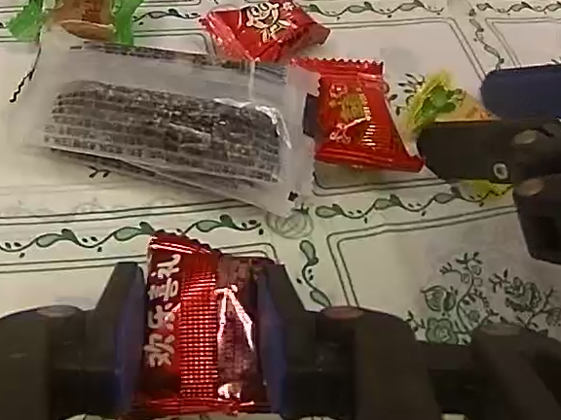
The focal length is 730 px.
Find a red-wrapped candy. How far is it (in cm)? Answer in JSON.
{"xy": [270, 30], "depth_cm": 24.3}
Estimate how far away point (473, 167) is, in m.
0.20
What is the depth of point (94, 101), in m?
0.20
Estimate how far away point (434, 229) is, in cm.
21.5
